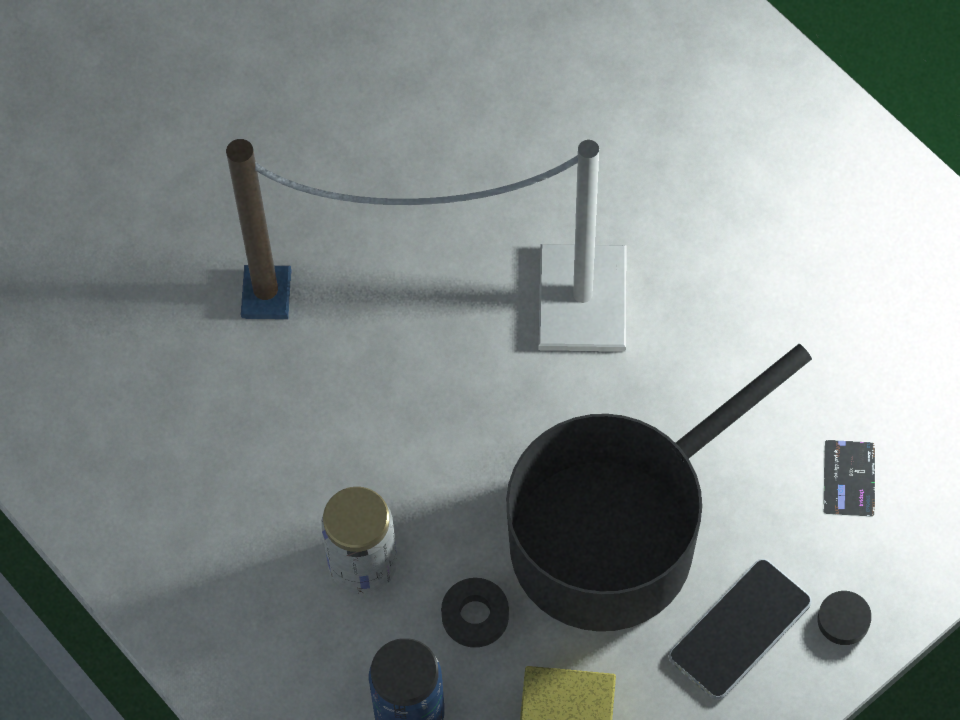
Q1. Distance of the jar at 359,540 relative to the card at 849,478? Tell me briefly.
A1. Measured point to point, the card at 849,478 and the jar at 359,540 are 0.54 m apart.

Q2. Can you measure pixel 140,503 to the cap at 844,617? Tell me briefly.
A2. The real-world distance between pixel 140,503 and the cap at 844,617 is approximately 0.75 m.

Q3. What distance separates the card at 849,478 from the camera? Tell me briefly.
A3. Seen from the camera, the card at 849,478 lies at a depth of 2.90 m.

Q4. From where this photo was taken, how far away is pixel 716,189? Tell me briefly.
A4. The estimated depth of pixel 716,189 from the camera is 3.06 m.

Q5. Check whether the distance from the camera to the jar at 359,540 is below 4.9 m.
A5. yes

